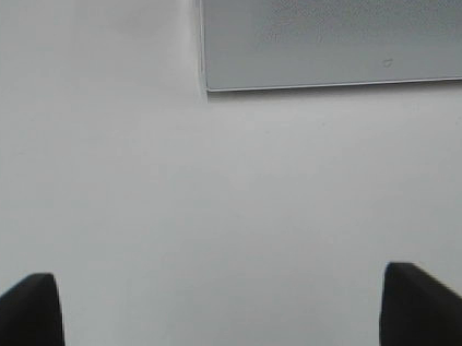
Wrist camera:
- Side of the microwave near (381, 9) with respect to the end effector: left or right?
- Right
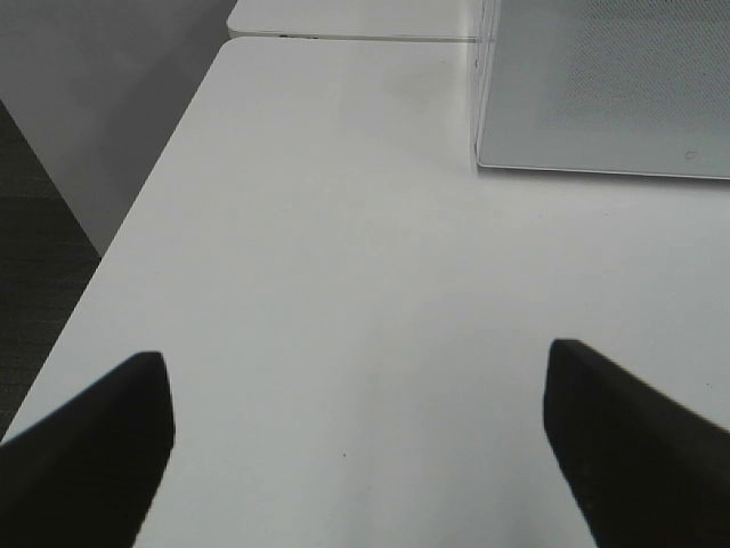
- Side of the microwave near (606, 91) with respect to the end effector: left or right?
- Right
